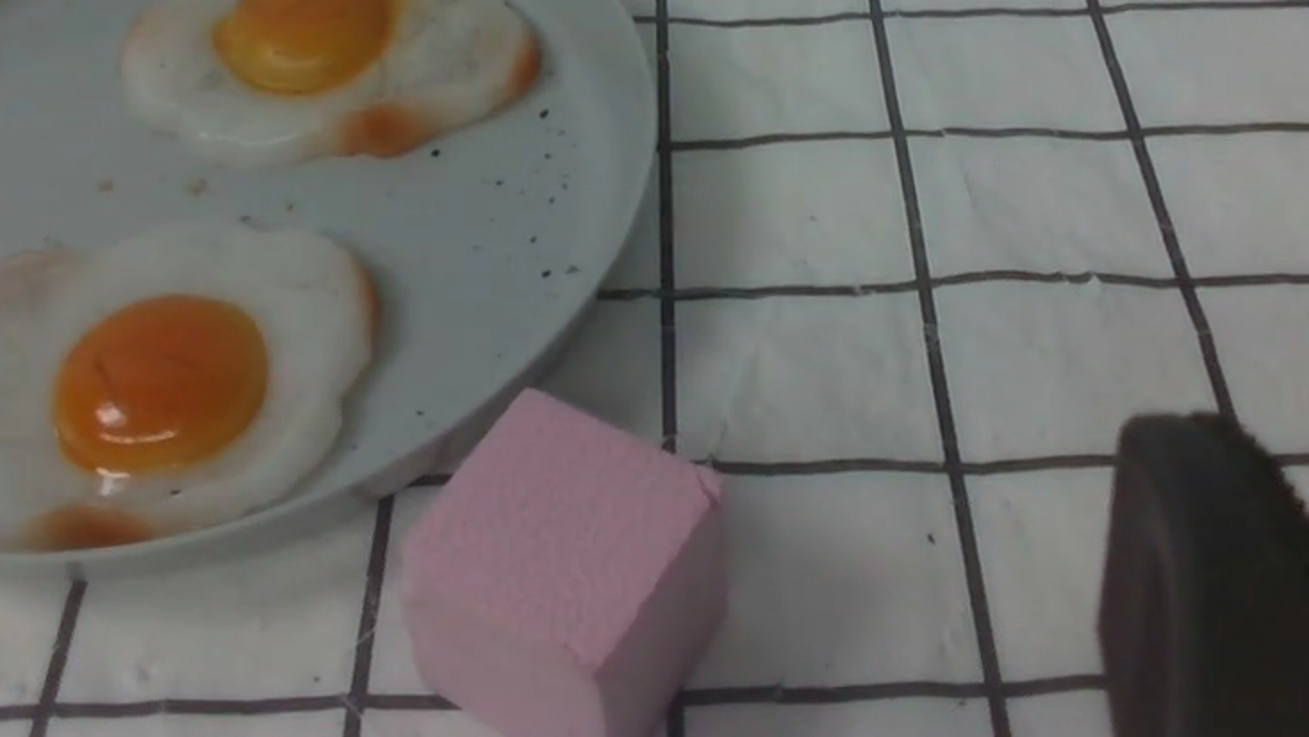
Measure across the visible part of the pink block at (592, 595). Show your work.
Real span ~ 4.6 cm
Edges: (430, 507), (699, 654)
Span in the image = sqrt((699 - 430)**2 + (654 - 507)**2) = 307 px
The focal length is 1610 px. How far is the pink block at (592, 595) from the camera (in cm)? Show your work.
Depth = focal length * real span / span in the image = 1610 * 4.6 / 307 = 24.1 cm
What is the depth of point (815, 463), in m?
0.273
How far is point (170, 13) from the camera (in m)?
0.361
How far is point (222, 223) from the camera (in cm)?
31.3
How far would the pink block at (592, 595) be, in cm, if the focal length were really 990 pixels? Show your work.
Depth = focal length * real span / span in the image = 990 * 4.6 / 307 = 14.8 cm
